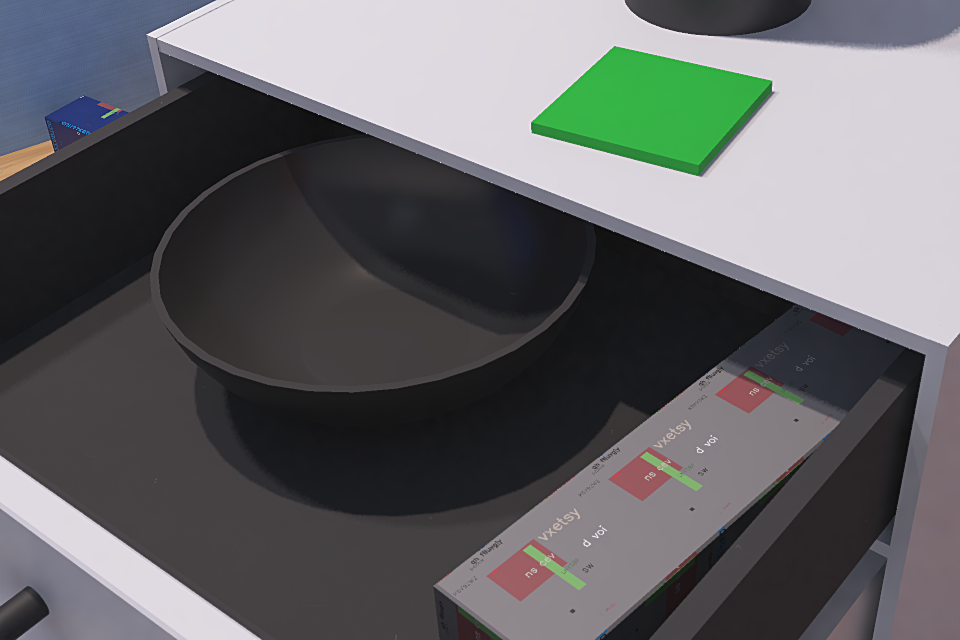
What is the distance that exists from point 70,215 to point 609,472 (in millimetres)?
252

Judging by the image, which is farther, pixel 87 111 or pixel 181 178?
pixel 87 111

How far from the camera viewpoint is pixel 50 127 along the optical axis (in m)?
1.135

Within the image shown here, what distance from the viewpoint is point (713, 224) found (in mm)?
428

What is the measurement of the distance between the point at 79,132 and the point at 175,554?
2.441 feet

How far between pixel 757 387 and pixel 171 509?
197 millimetres

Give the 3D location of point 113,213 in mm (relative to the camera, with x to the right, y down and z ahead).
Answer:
(-148, -43, 553)

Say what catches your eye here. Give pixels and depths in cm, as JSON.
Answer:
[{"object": "bowl", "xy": [366, 283], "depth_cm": 54.3}]

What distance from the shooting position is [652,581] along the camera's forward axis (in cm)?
37.4

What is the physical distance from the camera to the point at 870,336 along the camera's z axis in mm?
450

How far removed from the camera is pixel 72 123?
1120 millimetres

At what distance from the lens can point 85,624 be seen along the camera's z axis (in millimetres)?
363

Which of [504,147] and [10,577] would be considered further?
[504,147]

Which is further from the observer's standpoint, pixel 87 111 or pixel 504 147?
pixel 87 111

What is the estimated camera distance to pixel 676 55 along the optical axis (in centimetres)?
51.7

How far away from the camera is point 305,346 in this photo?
0.515m

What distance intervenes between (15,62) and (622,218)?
83.8 cm

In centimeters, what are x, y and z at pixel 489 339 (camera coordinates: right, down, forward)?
(0.4, 0.7, 51.0)
